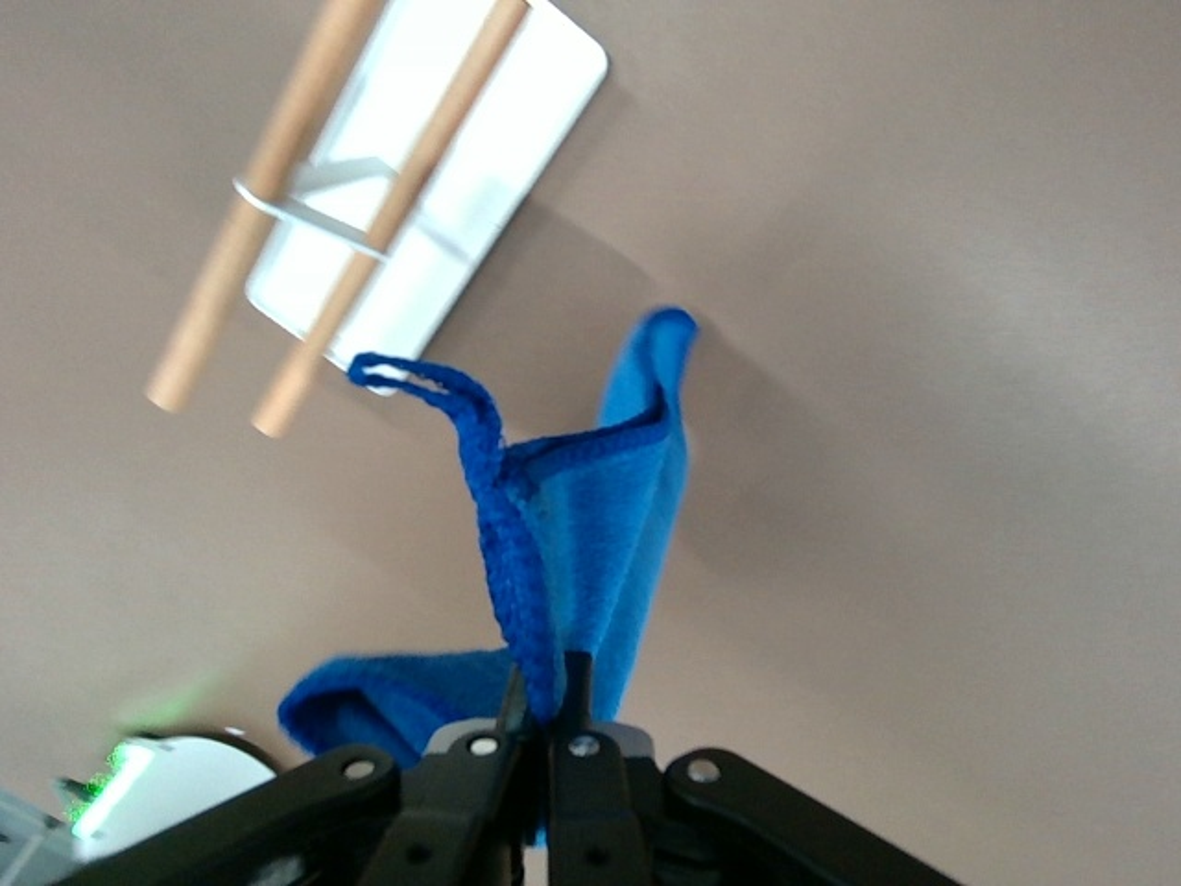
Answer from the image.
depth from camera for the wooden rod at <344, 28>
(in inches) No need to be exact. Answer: 10 inches
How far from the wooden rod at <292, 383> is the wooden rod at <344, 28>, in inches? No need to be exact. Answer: 7 inches
